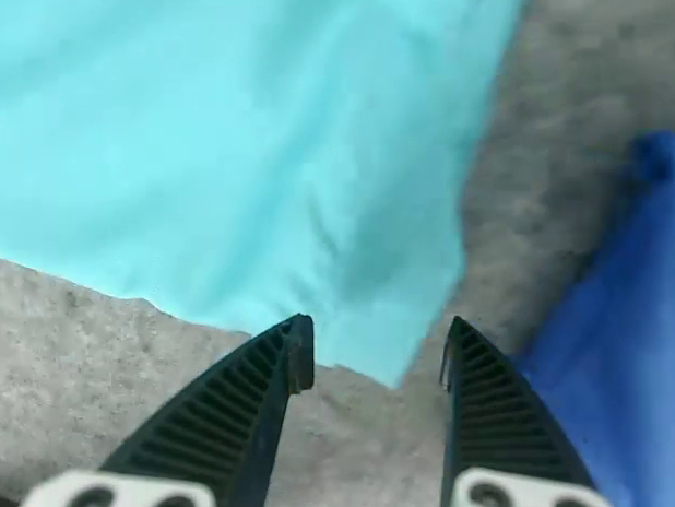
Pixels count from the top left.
How much distance separates the camera from the blue shirt at (611, 370), in metres? Roughly is fine. 0.15 m.
Tell me the distance from the viewpoint to the spot at (177, 294). In metres, please. Roughly is fine. 0.18 m.
How far away does the spot at (153, 172) sit from the point where this was shot, in metres? Roughly is fine. 0.16 m.
How far is the spot at (668, 150) away from the blue shirt at (611, 370), in metres? Roughly is fine. 0.07 m.
Depth to the spot at (565, 24), please. In metres, please. Roughly is fine. 0.13 m.
Tell me the distance from the viewpoint to the spot at (185, 34). In metres, please. Roughly is fine. 0.14 m.
What's the z-distance of the spot at (144, 176) from the camera, in metres? Roughly is fine. 0.16 m.
